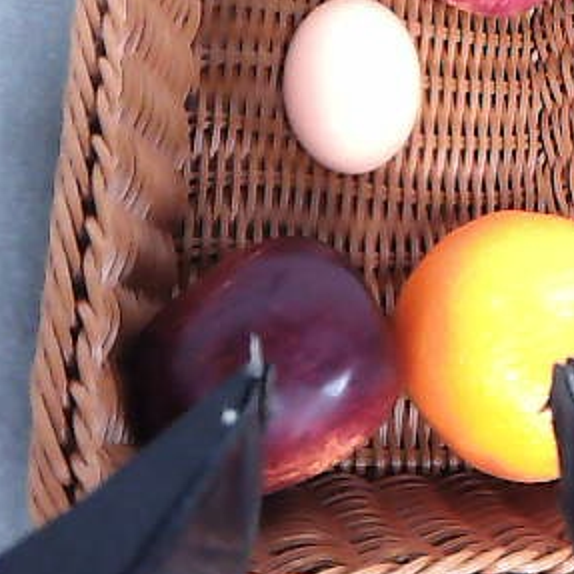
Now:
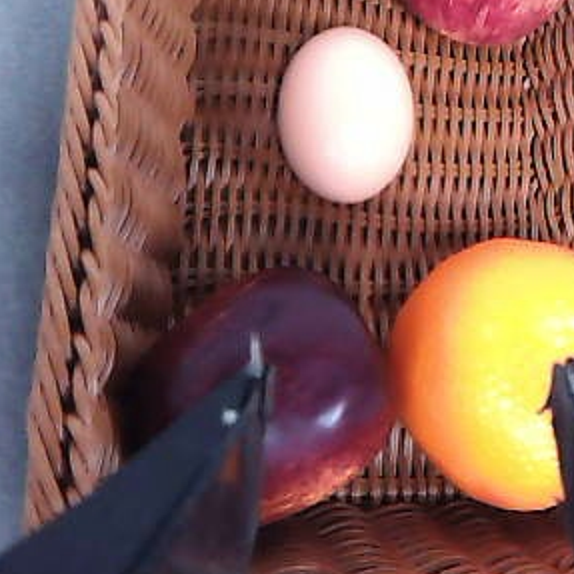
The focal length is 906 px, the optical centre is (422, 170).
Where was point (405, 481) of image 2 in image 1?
[409, 451]
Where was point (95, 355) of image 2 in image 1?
[99, 322]
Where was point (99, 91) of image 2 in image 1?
[102, 57]
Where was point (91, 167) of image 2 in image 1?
[94, 133]
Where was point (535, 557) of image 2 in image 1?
[539, 528]
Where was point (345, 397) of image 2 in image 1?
[350, 367]
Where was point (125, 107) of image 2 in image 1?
[129, 74]
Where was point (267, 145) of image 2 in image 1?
[272, 115]
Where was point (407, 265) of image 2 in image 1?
[412, 236]
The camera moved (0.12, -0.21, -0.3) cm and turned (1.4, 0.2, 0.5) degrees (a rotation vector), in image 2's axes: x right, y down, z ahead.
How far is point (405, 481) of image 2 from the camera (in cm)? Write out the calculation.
In image 1: (409, 451)
Lens distortion: small
Corrected for the turn = (409, 451) rotated by (-1.4, -0.2, -0.5) degrees = (408, 476)
Disparity in y = 476 − 481 = -5 px, too small to triangulate
Depth by eye ≈ 28.1 cm
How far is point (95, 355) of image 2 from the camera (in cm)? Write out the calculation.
In image 1: (99, 322)
Lens distortion: small
Corrected for the turn = (99, 322) rotated by (-1.4, -0.2, -0.5) degrees = (95, 348)
Disparity in y = 348 − 355 = -7 px, too small to triangulate
Depth by eye ≈ 21.4 cm
